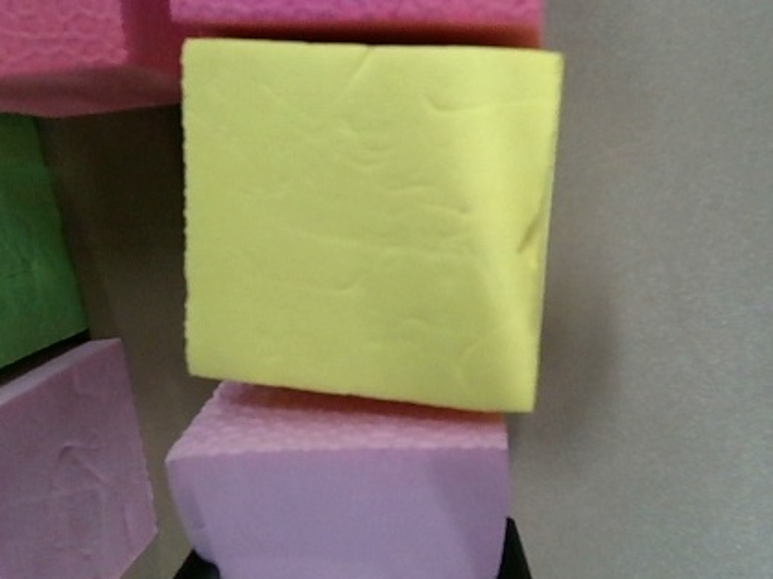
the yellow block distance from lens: 5 in
